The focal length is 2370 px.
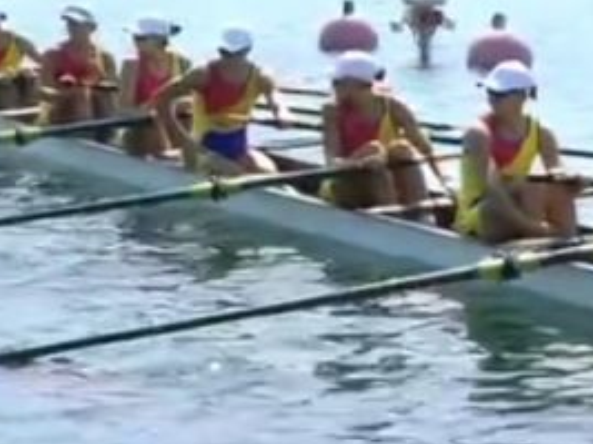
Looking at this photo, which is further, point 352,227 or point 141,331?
point 352,227

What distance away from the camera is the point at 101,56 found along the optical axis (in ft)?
65.1

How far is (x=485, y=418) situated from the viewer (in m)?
11.2

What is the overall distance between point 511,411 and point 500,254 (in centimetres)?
210

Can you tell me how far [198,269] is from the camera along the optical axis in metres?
15.4

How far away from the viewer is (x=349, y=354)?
12.7 metres

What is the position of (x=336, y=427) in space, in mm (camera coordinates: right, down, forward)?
(188, 964, 11126)

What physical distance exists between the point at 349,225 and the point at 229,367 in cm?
288

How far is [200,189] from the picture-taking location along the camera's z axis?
47.7ft

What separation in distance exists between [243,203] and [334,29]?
8.56 metres

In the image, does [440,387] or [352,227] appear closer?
[440,387]

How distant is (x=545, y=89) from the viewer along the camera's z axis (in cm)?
2981

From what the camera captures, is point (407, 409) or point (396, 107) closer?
point (407, 409)

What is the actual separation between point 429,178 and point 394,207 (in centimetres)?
49

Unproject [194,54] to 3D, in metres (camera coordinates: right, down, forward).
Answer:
(-1.53, -2.51, 35.40)

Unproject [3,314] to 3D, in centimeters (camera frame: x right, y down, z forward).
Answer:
(-172, 54, 1400)

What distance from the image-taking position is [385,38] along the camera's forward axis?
36.7 metres

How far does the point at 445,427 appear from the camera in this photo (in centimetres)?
1109

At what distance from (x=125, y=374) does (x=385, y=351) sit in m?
1.45

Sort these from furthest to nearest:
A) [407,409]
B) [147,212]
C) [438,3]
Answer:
[438,3], [147,212], [407,409]

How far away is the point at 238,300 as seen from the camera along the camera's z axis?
46.9 ft

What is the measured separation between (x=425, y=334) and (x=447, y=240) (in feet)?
3.12

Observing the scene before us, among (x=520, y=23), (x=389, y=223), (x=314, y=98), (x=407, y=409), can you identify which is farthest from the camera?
(x=520, y=23)
